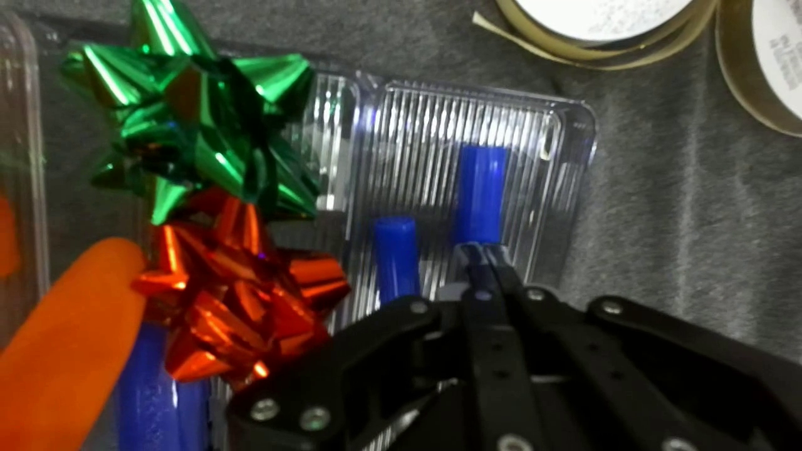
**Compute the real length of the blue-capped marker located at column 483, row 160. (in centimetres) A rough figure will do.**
3 centimeters.

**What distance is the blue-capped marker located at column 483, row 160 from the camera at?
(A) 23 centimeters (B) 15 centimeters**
B

